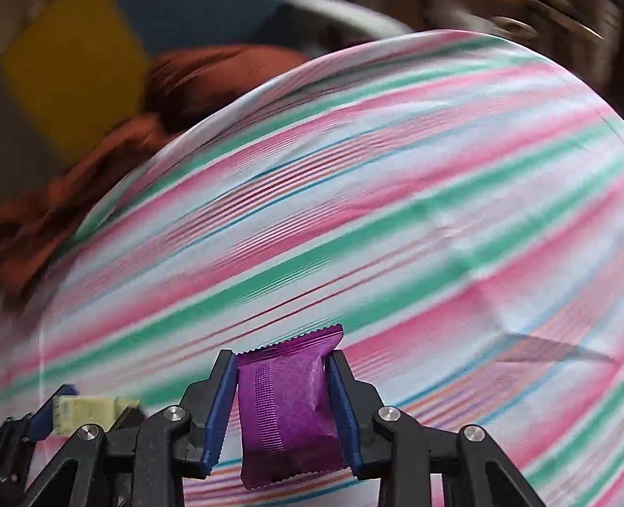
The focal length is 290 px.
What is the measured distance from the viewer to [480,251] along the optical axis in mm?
162

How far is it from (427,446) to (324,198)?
16.9 centimetres

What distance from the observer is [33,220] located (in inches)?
8.53

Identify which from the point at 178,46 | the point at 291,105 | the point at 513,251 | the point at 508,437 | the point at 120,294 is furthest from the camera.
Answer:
the point at 178,46

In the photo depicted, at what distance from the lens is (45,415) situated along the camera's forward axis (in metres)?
0.115

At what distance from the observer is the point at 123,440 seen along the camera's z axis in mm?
57

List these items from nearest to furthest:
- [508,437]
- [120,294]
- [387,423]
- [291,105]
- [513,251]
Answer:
[387,423], [508,437], [513,251], [120,294], [291,105]

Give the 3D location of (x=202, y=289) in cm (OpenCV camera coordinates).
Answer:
(-7.4, 2.4, 18.8)

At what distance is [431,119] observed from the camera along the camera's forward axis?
222 mm

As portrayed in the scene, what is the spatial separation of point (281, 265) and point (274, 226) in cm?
3.1

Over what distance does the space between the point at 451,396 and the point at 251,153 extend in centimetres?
23.2

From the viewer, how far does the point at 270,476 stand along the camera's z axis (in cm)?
8.7

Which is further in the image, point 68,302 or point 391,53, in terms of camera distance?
point 391,53

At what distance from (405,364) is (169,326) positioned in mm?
152

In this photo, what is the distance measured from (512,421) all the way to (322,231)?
165 mm

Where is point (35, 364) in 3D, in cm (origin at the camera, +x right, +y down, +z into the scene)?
(-28.1, 10.7, 18.2)

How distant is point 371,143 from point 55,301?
1.105 ft

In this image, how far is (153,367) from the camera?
0.166m

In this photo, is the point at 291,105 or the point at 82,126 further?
the point at 82,126

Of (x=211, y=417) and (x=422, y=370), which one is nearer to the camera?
(x=211, y=417)

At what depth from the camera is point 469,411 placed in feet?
0.400

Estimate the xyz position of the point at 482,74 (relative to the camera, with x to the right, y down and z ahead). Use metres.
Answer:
(0.199, -0.207, 0.246)

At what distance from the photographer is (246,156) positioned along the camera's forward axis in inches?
9.40
